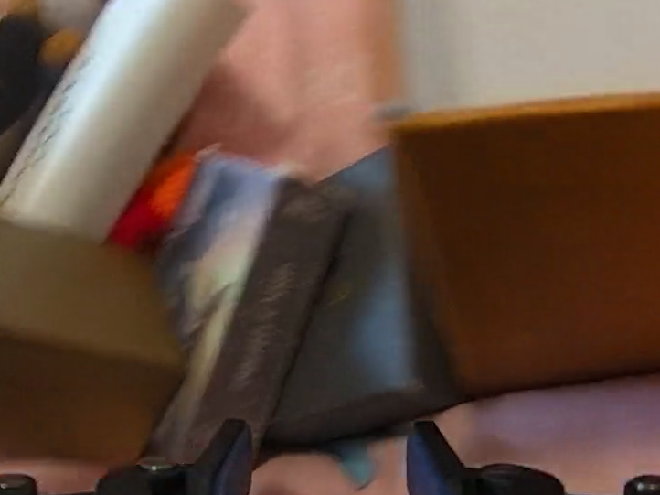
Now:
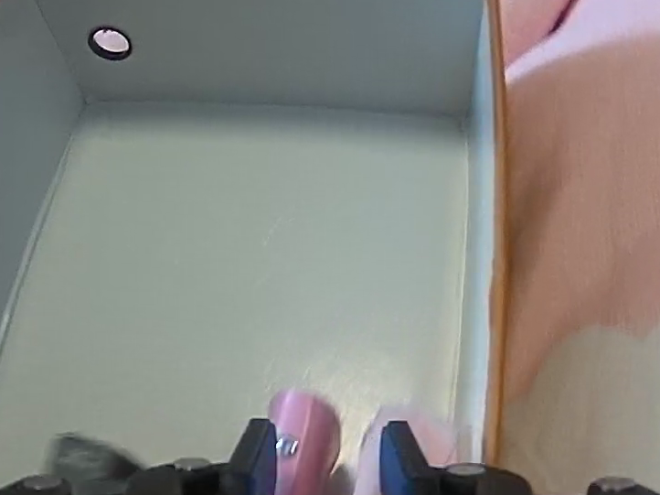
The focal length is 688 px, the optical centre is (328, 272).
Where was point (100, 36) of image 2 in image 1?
out of view
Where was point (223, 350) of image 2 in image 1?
out of view
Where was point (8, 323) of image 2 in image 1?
[444, 4]
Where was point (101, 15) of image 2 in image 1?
out of view
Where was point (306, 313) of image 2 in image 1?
out of view
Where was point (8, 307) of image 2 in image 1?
out of view
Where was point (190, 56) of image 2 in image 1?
out of view
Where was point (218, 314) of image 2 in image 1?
out of view
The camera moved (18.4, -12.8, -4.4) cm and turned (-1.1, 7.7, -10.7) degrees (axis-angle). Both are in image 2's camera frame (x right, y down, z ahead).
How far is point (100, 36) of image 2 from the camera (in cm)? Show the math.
Same point in image 1: out of view, so can't triangulate
Depth by eye ≈ 31.3 cm
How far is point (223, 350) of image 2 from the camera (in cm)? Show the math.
Same point in image 1: out of view, so can't triangulate
Depth by eye ≈ 29.0 cm
